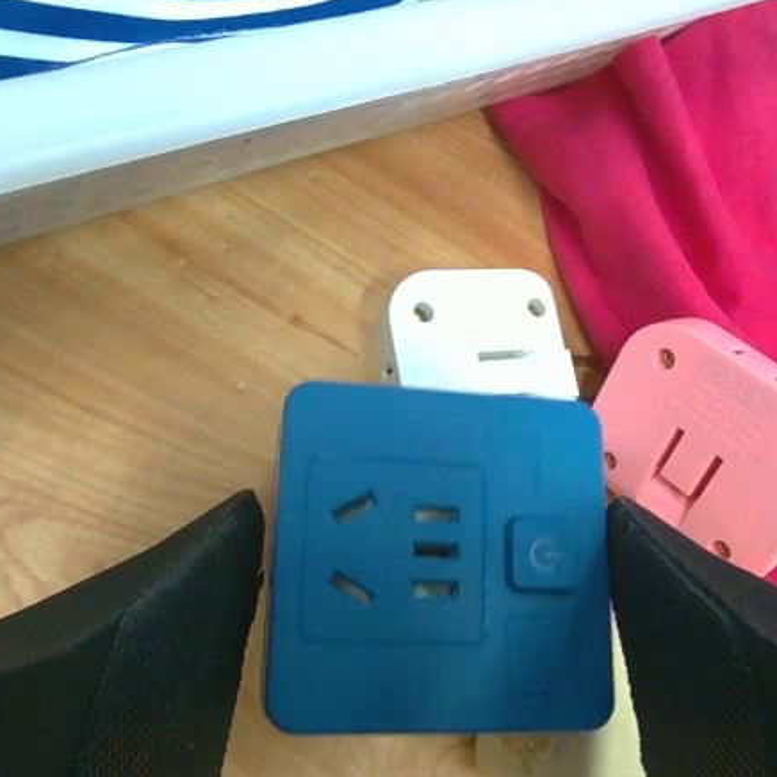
- If the wrist camera rolled 180 degrees about its lens axis, on which side of the pink adapter at <729, 437> would the blue plug adapter at <441, 605> appear, right or left?
- Right
- Which side of the frame, left or right, would you cut away to lose the pink adapter at <729, 437> while keeping the blue plug adapter at <441, 605>?
- Right
- Would the pink adapter at <729, 437> need a longer hook than the blue plug adapter at <441, 605> to pull it in to the camera?
- Yes
